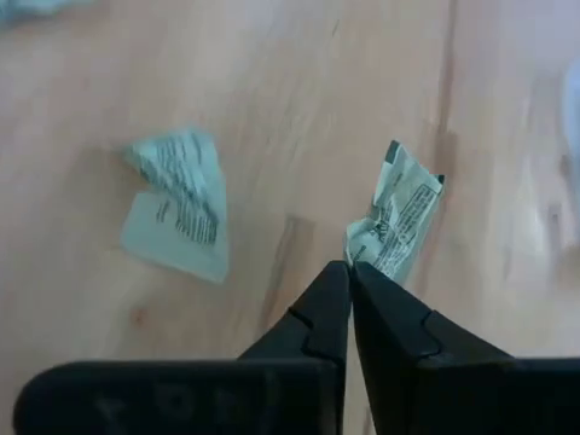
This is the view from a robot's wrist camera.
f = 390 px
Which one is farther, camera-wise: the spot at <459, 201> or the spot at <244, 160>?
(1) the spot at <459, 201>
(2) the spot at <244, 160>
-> 1
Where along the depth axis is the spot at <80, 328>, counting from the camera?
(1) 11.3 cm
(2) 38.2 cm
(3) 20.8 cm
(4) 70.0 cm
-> 1
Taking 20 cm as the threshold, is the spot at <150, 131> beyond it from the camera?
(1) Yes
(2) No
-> 2
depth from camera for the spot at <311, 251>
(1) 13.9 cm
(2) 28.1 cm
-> 1
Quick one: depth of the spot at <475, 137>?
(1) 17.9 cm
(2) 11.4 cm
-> 1
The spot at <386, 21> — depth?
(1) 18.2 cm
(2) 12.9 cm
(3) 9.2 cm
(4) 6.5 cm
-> 1
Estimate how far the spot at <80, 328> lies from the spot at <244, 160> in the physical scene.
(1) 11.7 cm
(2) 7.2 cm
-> 2
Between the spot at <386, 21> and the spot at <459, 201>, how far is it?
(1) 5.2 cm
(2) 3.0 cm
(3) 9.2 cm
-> 3
